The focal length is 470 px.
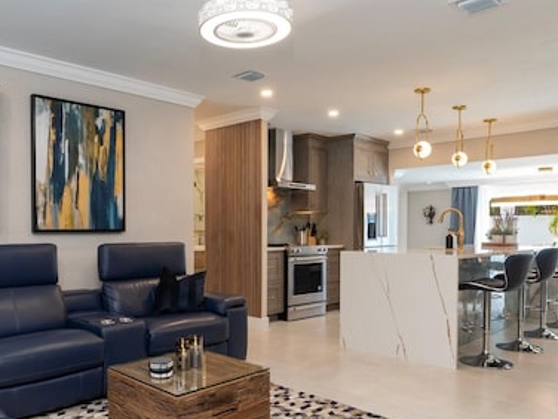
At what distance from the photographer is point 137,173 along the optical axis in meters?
4.60

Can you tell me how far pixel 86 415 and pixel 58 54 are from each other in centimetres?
283

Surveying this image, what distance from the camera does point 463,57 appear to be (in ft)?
13.8

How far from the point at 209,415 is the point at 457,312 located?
2.74 m

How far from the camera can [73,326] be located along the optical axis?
337cm

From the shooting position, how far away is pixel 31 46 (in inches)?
141

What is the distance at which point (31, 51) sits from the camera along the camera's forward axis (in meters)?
3.68

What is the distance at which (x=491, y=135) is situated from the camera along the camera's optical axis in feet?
23.3

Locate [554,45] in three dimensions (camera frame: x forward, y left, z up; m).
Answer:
(4.06, -2.06, 1.24)

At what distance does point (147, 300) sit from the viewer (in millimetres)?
4001

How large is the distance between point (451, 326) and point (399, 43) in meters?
2.35

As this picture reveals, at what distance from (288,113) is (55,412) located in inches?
170

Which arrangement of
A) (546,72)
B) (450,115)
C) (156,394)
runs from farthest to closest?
(450,115) > (546,72) > (156,394)

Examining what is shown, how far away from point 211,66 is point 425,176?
552 cm

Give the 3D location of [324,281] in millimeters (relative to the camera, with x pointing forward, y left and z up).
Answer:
(6954, -614, -1050)

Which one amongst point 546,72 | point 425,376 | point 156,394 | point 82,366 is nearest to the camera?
point 156,394

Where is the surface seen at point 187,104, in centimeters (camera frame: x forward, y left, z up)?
(511, 101, 113)

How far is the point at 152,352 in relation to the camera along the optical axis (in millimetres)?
3436

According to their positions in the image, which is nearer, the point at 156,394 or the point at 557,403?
the point at 156,394

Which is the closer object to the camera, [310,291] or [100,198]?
[100,198]

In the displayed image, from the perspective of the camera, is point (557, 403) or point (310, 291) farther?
point (310, 291)

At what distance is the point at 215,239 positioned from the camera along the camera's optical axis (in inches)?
244

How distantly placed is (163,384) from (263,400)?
599mm
